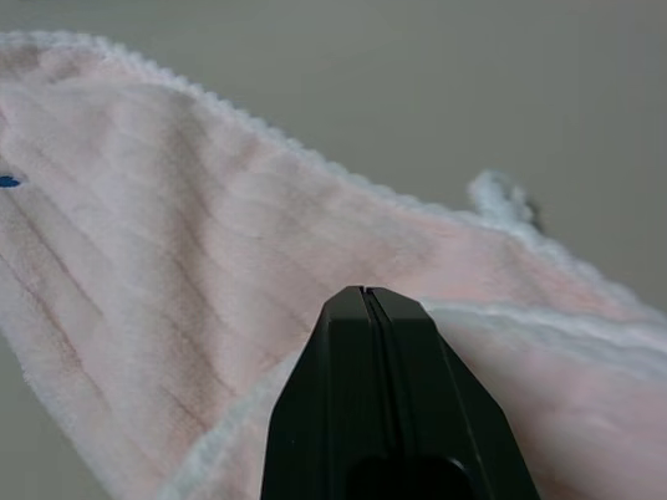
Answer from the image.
Which one is more in the foreground, the spot at [123, 367] or the spot at [131, 214]? The spot at [123, 367].
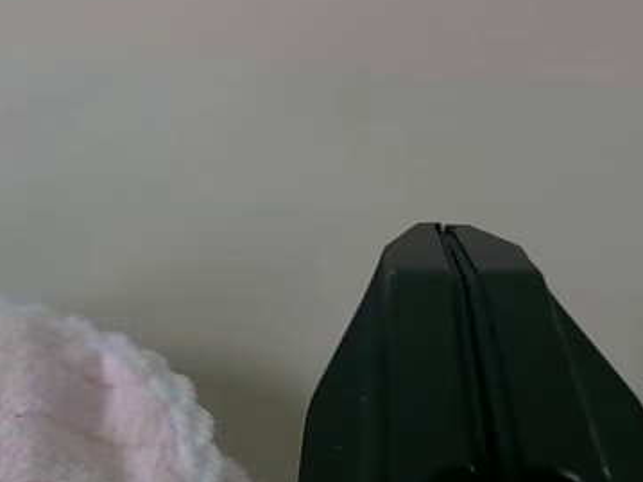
Which one is more in the foreground, the spot at [99, 364] or the spot at [455, 301]? The spot at [455, 301].
